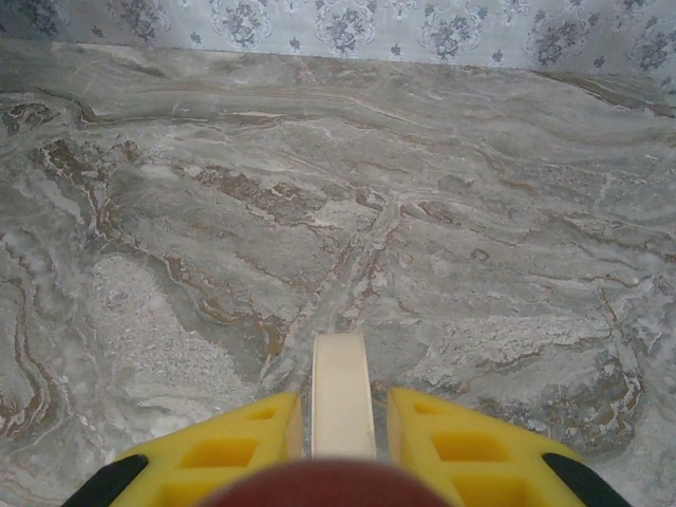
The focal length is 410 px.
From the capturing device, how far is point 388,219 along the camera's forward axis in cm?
35.6

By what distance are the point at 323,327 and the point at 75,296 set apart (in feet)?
0.624

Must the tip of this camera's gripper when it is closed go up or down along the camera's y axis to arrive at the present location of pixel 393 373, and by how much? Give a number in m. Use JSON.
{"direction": "down", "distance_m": 0.047}

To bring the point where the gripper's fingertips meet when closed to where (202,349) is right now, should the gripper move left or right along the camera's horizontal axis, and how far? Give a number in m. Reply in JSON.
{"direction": "left", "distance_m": 0.098}

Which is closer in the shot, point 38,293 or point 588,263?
point 38,293

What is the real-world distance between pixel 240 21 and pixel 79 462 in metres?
0.440

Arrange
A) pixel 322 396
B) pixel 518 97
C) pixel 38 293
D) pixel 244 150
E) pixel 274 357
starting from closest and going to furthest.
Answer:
pixel 322 396
pixel 274 357
pixel 38 293
pixel 244 150
pixel 518 97

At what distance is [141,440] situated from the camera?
25.7 cm

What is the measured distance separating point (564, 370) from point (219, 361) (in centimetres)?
24.2

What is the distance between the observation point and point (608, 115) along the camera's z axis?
17.20 inches

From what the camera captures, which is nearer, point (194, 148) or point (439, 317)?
point (439, 317)

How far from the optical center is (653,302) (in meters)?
0.317

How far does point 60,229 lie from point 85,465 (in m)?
0.193

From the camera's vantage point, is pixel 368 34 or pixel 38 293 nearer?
pixel 38 293

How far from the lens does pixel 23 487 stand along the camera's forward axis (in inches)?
9.54

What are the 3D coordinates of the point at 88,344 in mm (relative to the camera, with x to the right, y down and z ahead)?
(-178, 64, 290)

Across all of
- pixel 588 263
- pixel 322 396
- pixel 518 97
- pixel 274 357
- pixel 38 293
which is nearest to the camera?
pixel 322 396

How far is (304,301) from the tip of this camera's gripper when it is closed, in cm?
22.0

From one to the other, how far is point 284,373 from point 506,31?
424 mm

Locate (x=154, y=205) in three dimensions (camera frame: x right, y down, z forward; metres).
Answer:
(-0.161, -0.042, 0.358)

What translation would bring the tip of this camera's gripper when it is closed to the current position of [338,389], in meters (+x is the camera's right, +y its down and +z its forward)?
(-0.001, -0.005, 0.001)

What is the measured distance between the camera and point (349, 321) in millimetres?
304

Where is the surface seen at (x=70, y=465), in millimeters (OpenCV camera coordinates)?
(-164, 129, 249)

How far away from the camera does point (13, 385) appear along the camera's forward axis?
10.77 inches

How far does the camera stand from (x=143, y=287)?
0.315 metres

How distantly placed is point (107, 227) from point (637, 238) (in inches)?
17.77

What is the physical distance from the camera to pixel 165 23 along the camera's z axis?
0.463m
